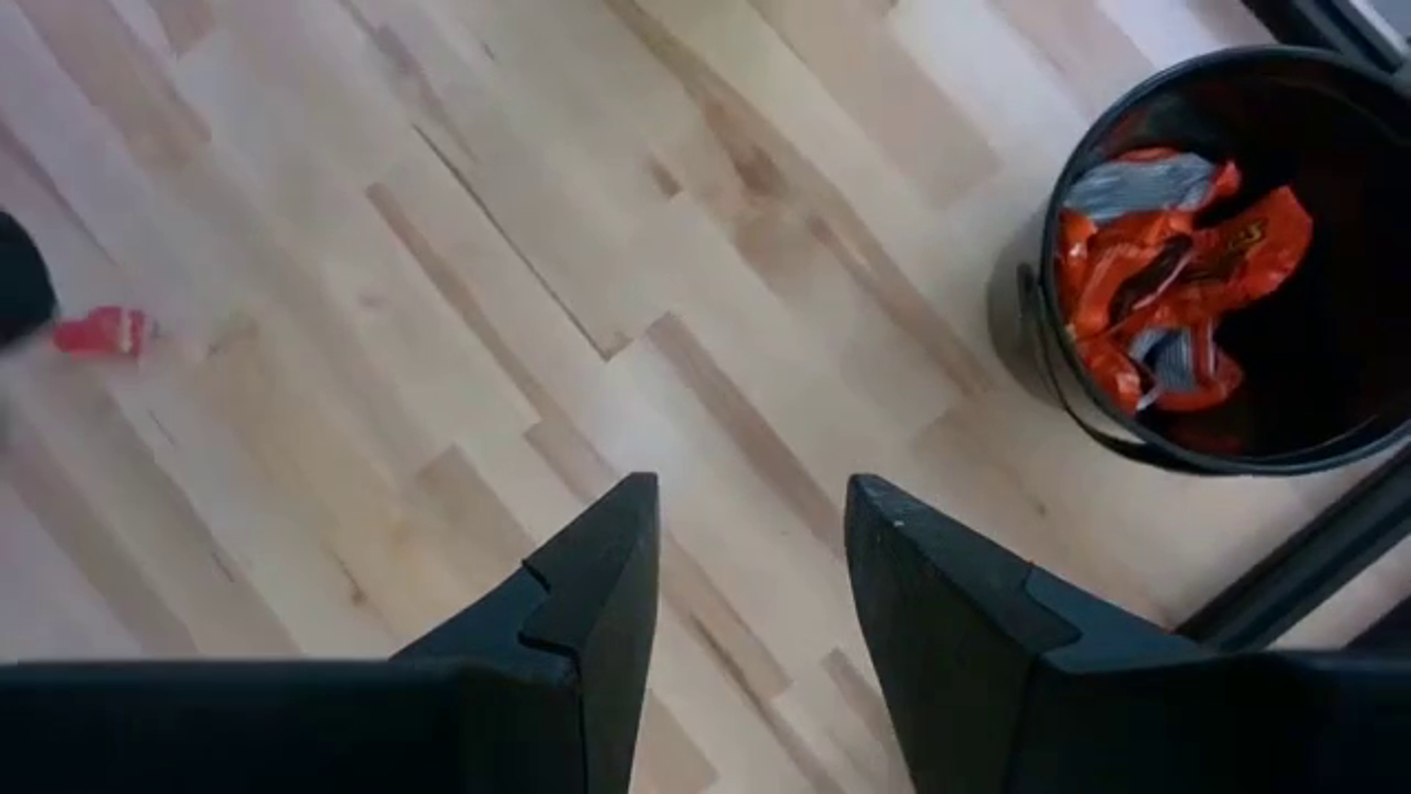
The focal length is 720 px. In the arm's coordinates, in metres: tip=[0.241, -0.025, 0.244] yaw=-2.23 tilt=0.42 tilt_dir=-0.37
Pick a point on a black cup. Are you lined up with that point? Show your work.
Black cup: at (1204, 252)
Going straight down, the gripper lands at: (788, 453)
Offset right in the image ≈ 0.178 m
Offset up in the image ≈ 0.087 m
Image right, in the arm's axes = (cos(yaw), sin(yaw)) = (cos(-2.23), sin(-2.23)) = (-0.612, -0.790)
Image up, in the arm's axes = (-sin(yaw), cos(yaw)) = (0.790, -0.612)
Move = offset right × image right + offset up × image up = 0.178 × (-0.612, -0.790) + 0.087 × (0.790, -0.612) = (-0.040, -0.194) m
New position = tip + move = (0.241, -0.025) + (-0.040, -0.194) = (0.201, -0.219) m
Distance to move = √((-0.040)² + (-0.194)²) = 0.198 m
Lined up (within 0.02 m)? 0.198 ≥ 0.02, so no
